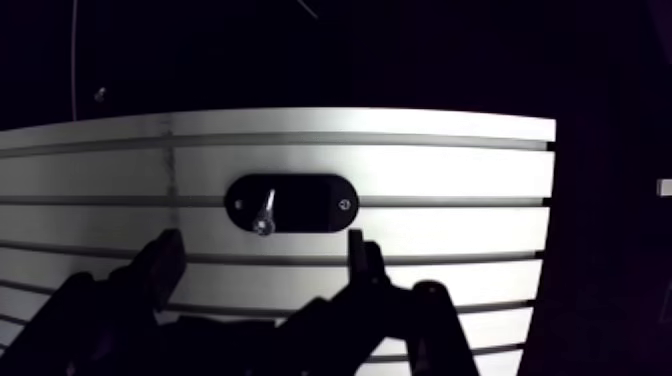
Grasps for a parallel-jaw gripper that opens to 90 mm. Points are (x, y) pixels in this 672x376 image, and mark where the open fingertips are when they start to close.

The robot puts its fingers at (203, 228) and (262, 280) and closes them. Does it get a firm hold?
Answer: No

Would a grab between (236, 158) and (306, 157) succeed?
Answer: No

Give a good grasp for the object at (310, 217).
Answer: [[250, 249], [335, 165]]

